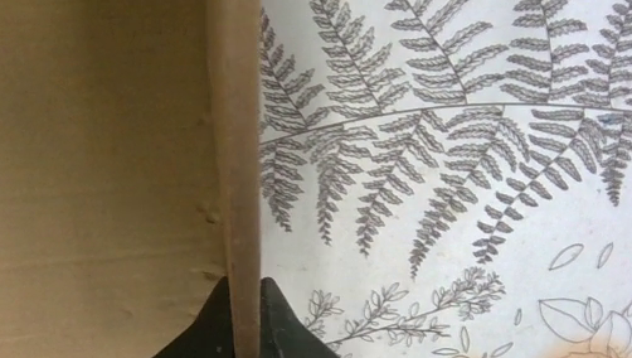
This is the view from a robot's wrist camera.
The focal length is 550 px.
Checking: how far is the point at x=463, y=151 from my camera right now? In millimetres, please. Just the number.

166

Does the camera see the point at x=176, y=40 at a greater distance than the point at x=363, y=110?

No

does the camera sit more than 90 millimetres from the point at x=320, y=46

Yes

In this photo, does the point at x=604, y=32 lie less than 200 millimetres from the point the shot was taken from?

Yes

